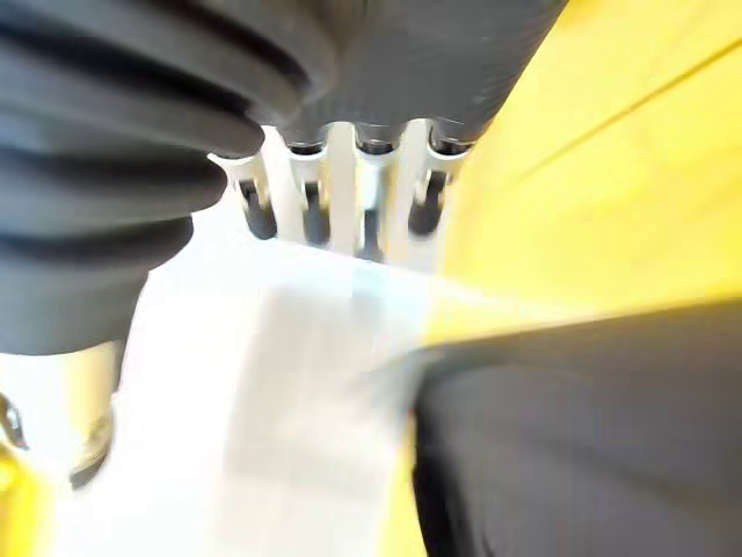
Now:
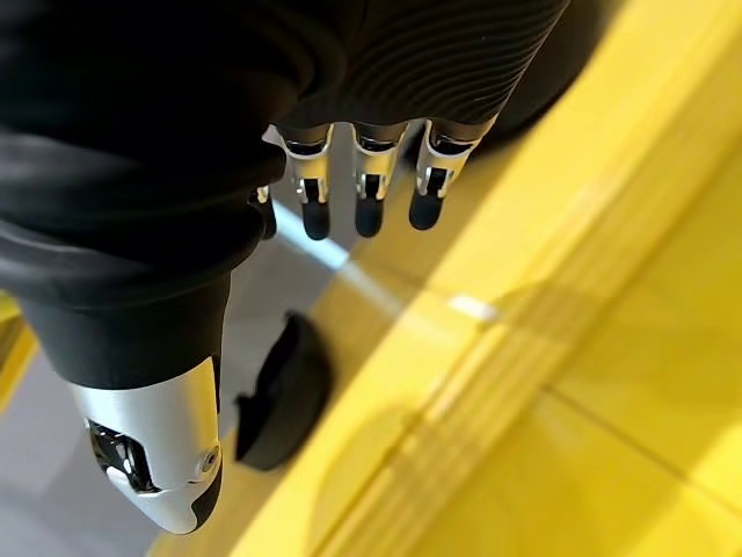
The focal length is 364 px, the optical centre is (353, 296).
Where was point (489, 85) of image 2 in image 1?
on the gripper
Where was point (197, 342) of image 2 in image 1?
on the gripper
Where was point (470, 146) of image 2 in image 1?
on the gripper
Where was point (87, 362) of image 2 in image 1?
on the gripper
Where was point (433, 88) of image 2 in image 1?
on the gripper
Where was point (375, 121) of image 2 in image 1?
on the gripper
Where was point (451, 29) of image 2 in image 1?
on the gripper
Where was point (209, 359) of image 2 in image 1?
on the gripper
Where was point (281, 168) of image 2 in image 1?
on the gripper
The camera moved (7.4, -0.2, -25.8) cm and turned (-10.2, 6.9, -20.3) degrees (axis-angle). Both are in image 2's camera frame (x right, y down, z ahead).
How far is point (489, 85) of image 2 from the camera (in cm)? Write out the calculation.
Same point in image 1: it moves with the camera, so can't triangulate
Depth ≈ 8.2 cm
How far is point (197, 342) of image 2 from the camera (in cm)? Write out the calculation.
Same point in image 1: it moves with the camera, so can't triangulate
Depth ≈ 7.1 cm
